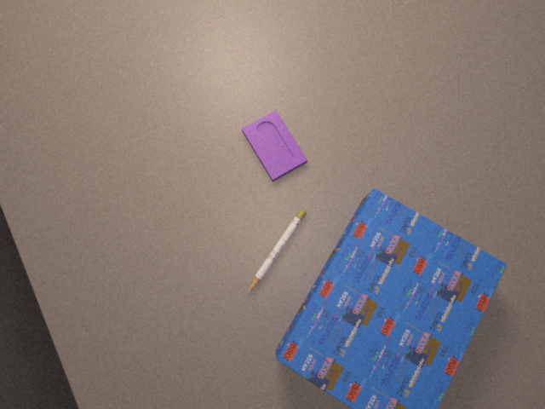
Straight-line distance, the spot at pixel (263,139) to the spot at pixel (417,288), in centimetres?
26.8
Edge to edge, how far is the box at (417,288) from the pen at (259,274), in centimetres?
5.4
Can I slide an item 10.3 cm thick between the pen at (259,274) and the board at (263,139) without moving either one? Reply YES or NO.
NO
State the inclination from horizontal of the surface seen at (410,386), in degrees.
0
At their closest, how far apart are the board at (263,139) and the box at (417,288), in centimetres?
8.9
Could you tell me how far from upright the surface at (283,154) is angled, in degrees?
90
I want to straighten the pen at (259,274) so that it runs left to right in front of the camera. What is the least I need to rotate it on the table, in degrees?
56
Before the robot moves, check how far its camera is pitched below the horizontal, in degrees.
78
